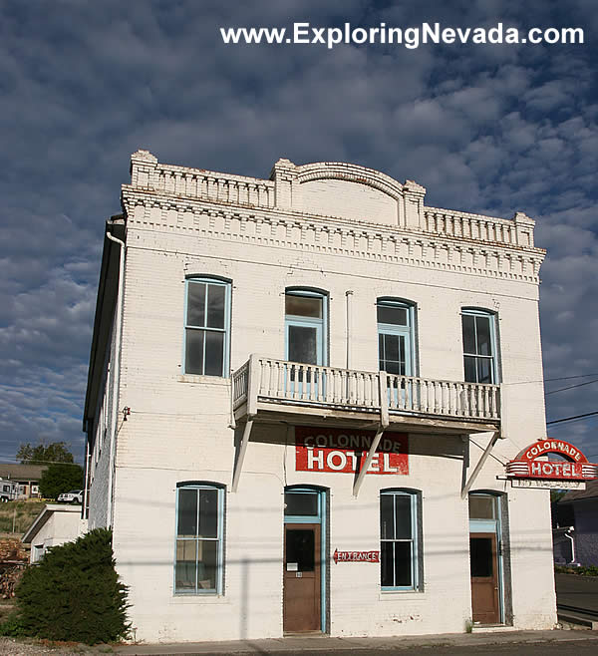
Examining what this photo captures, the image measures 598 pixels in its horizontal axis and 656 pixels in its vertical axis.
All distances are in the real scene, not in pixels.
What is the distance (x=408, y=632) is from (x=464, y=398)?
5261 millimetres

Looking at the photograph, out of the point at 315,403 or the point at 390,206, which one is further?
the point at 390,206

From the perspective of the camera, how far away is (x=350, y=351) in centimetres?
1766

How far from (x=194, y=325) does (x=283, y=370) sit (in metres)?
2.59

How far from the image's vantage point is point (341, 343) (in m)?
17.7

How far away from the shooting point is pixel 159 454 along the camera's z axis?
15.7 m

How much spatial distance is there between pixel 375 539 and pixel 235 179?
885cm

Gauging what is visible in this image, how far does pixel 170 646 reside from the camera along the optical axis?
1438 centimetres

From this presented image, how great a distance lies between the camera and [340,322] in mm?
17828

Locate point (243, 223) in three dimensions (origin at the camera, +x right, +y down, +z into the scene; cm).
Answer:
(-128, -242, 1758)

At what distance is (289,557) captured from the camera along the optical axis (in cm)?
1641

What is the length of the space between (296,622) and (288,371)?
546cm

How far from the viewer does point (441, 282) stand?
19.1 m

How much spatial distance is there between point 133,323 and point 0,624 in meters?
6.42

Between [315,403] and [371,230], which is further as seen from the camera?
[371,230]

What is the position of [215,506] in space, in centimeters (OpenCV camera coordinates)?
(-176, 379, 1603)

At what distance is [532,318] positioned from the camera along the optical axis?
19.8 meters

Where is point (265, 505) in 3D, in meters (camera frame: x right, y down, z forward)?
(-0.71, 3.80, 16.16)

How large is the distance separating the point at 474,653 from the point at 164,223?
11.0 m

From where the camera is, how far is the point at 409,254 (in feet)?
62.2
